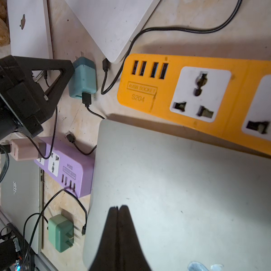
Q1. Which sits closer to the camera, the teal charger at pixel (83, 75) or the orange power strip at pixel (180, 77), in this frame? Tell me briefly.
A1. Looks like the orange power strip.

Q2. In this picture, how far from the camera is the grey laptop at pixel (204, 199) in inches? Tell me briefly.
A2. I'd estimate 5.4 inches.

Q3. the point at (247, 139) or the point at (248, 29) nearer to camera
Tell me briefly.
A3. The point at (247, 139) is the nearer one.

Q4. How far back from the lens is the point at (26, 84) in inches? Tell me briefly.
A4. That's 5.1 inches.

Q5. How much distance separates the camera from the point at (200, 249) in inches? Tell me briefly.
A5. Its depth is about 5.5 inches.

Q6. How much distance separates the camera from the point at (223, 104) in inches? Tell me briefly.
A6. Its depth is about 4.5 inches.

Q7. Depth of the point at (177, 83) from the viewer in inches? Tell me briefly.
A7. 5.2 inches or so.

Q8. What is the depth value of the point at (39, 195) in inches? Tell me briefly.
A8. Estimated at 12.5 inches.

